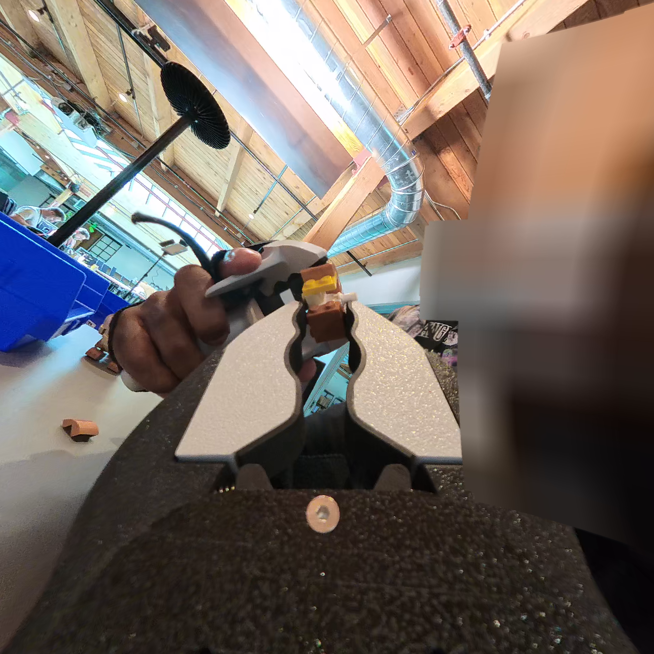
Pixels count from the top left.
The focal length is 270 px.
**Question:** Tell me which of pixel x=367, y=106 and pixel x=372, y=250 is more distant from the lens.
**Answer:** pixel x=372, y=250

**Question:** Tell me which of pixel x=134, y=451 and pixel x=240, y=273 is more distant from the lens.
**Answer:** pixel x=240, y=273

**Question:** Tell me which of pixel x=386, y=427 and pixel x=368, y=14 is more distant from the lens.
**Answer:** pixel x=368, y=14

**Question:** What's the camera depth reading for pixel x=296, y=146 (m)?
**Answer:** 2.20 meters

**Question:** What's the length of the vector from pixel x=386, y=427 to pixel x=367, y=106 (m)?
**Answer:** 2.25 meters

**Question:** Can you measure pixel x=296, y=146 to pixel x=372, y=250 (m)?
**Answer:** 2.33 meters

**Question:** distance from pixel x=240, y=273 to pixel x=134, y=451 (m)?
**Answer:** 0.11 meters

